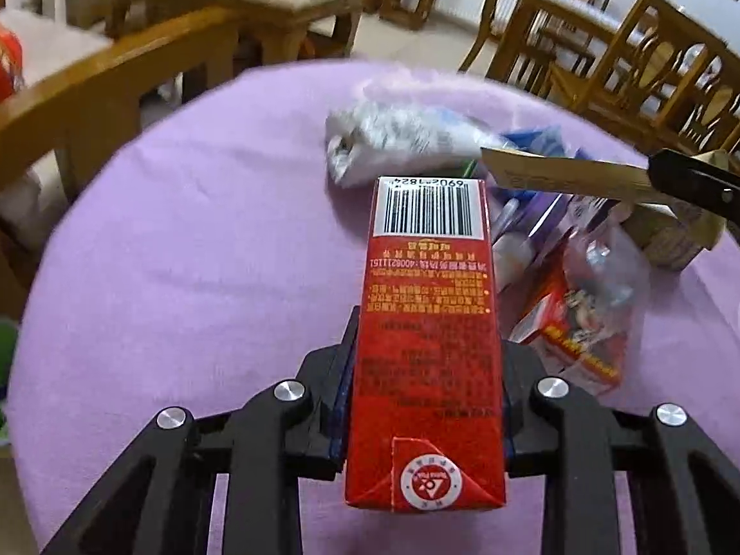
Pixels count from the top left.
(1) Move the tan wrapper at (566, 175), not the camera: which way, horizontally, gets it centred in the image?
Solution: left
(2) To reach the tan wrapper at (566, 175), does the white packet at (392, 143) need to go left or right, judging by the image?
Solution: right
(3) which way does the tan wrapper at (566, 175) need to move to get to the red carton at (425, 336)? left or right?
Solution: left
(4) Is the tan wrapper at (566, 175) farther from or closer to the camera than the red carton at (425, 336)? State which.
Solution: farther
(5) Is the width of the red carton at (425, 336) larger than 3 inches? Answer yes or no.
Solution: No.
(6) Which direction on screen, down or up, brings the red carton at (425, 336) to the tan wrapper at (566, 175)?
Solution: up
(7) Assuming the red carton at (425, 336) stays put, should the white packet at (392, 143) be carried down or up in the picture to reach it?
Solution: down
